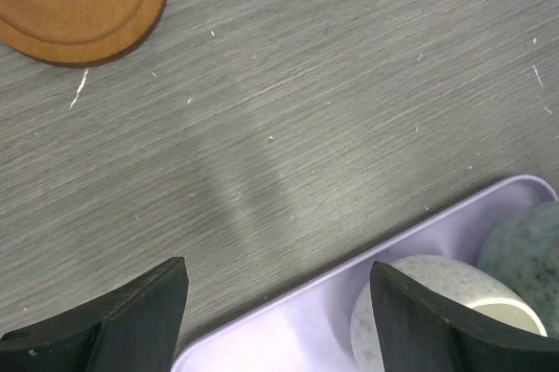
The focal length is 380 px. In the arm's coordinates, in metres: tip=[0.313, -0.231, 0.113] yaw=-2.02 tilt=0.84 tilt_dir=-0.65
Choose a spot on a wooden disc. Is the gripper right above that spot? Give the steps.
Wooden disc: pixel (59, 28)
Spot straight below the gripper: (247, 240)
Offset right in the picture ≈ -0.103 m
Offset up in the picture ≈ 0.117 m
Picture right, in the arm's axes = (cos(yaw), sin(yaw)) = (cos(-2.02), sin(-2.02)) = (-0.434, -0.901)
Picture up, in the arm's axes = (-sin(yaw), cos(yaw)) = (0.901, -0.434)
Move = offset right × picture right + offset up × picture up = -0.103 × (-0.434, -0.901) + 0.117 × (0.901, -0.434) = (0.150, 0.042) m
Target = tip + move = (0.313, -0.231) + (0.150, 0.042) = (0.463, -0.189) m
Length of the move = √(0.150² + 0.042²) = 0.156 m
Lined up (within 0.02 m)? 0.156 ≥ 0.02, so no
